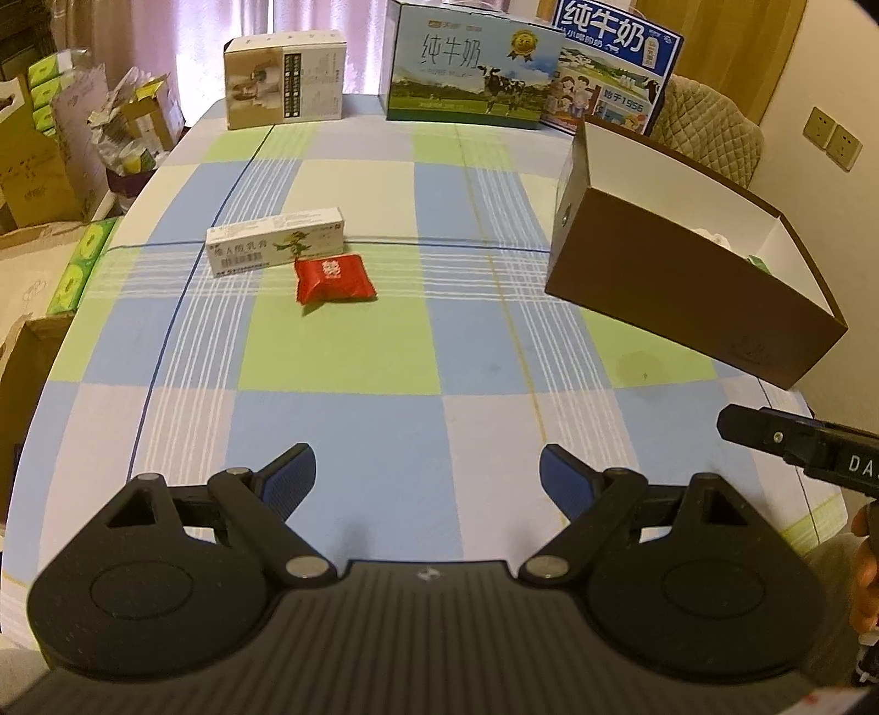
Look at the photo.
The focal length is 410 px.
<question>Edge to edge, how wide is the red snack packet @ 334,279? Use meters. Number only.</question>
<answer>0.04</answer>
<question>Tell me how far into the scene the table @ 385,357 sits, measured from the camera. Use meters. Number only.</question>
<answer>0.31</answer>
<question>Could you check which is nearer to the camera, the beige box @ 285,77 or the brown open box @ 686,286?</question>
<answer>brown open box</answer>
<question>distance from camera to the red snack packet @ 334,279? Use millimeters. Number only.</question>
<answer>325</answer>
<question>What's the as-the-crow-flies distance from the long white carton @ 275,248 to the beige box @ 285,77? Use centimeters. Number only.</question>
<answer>34</answer>
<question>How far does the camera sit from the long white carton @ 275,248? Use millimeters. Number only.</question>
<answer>343</answer>
